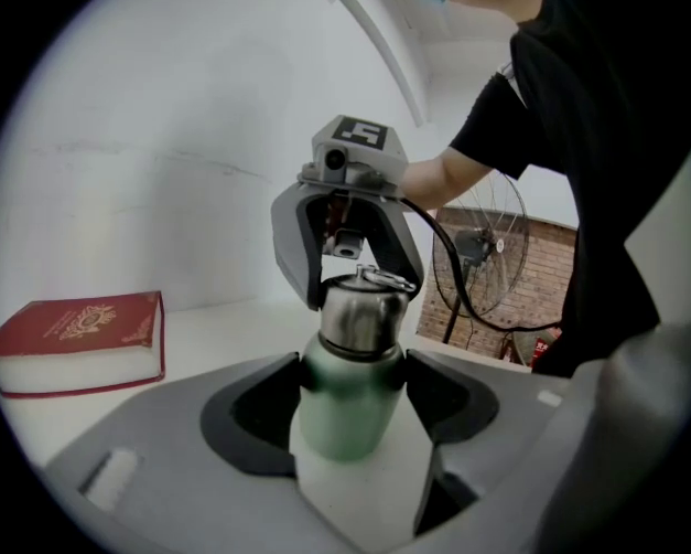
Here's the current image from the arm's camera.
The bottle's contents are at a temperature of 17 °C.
<question>quick check: point column 207, row 345 or point column 360, row 384 closer to cam?</question>
<answer>point column 360, row 384</answer>
<question>What is the distance between the camera and the green bottle seen at column 344, row 418? Use centimetres. Leave out the unit.</question>
<answer>8.9</answer>
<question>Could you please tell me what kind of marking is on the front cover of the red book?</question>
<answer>A gold emblem with lettering</answer>
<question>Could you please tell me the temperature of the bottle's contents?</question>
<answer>17 °C</answer>
<question>For this image, determine the depth of point column 222, row 262. Use centimetres. Leave out the unit.</question>
<answer>30.1</answer>
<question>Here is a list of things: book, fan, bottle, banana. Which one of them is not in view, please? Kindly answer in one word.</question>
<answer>Banana</answer>
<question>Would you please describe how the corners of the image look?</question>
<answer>Dark, with fisheye-style vignetting</answer>
